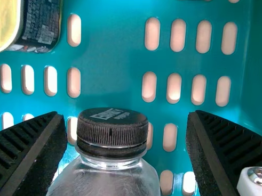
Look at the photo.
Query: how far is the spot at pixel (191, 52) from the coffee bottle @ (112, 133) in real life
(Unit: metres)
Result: 0.085 m
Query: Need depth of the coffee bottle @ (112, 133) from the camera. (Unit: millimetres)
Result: 102 mm
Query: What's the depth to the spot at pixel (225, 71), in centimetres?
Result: 14.7 cm
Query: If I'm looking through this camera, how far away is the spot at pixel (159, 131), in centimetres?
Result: 15.8 cm
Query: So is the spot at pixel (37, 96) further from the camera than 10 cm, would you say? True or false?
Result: true
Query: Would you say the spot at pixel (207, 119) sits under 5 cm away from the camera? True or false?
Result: false
